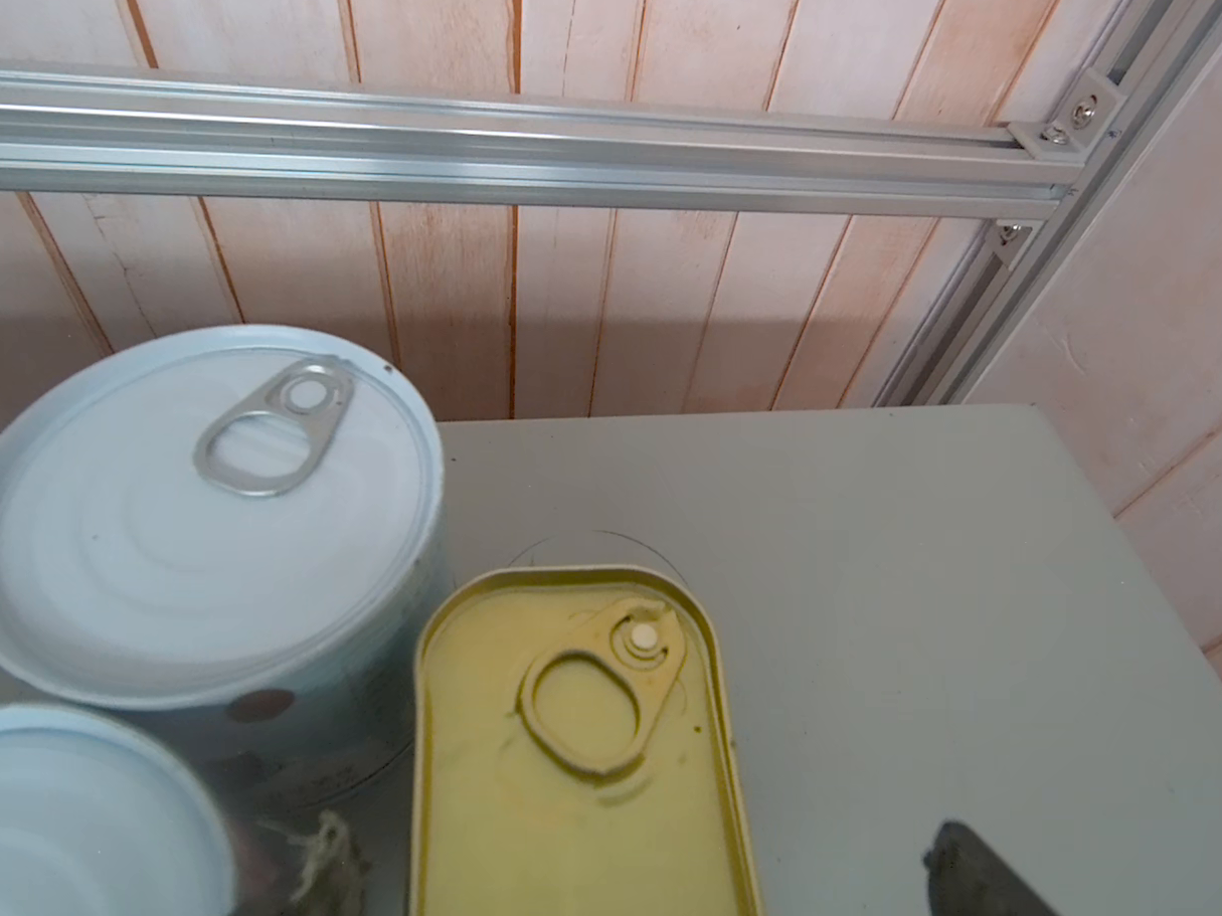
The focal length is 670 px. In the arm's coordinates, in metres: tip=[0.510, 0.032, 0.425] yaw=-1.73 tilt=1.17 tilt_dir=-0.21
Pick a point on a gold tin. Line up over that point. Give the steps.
Gold tin: at (578, 828)
Where the gripper would land: (620, 885)
Gap right in the picture ≈ -0.006 m
Gap up in the picture ≈ 0.007 m
Picture right, in the arm's axes = (cos(yaw), sin(yaw)) = (cos(-1.73), sin(-1.73)) = (-0.159, -0.987)
Picture up, in the arm's axes = (-sin(yaw), cos(yaw)) = (0.987, -0.159)
Move = gap right × picture right + gap up × picture up = -0.006 × (-0.159, -0.987) + 0.007 × (0.987, -0.159) = (0.008, 0.005) m
New position = tip + move = (0.510, 0.032) + (0.008, 0.005) = (0.518, 0.037) m
Distance to move = √(0.008² + 0.005²) = 0.009 m
Lined up before the move (within 0.02 m)? 0.009 < 0.02, so yes
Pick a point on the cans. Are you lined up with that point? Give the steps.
Cans: at (193, 523)
Where the gripper would land: (620, 885)
Gap right in the picture ≈ -0.075 m
Gap up in the picture ≈ 0.047 m
Picture right, in the arm's axes = (cos(yaw), sin(yaw)) = (cos(-1.73), sin(-1.73)) = (-0.159, -0.987)
Picture up, in the arm's axes = (-sin(yaw), cos(yaw)) = (0.987, -0.159)
Move = gap right × picture right + gap up × picture up = -0.075 × (-0.159, -0.987) + 0.047 × (0.987, -0.159) = (0.058, 0.067) m
New position = tip + move = (0.510, 0.032) + (0.058, 0.067) = (0.568, 0.099) m
Distance to move = √(0.058² + 0.067²) = 0.089 m
Lined up (within 0.02 m)? 0.089 ≥ 0.02, so no
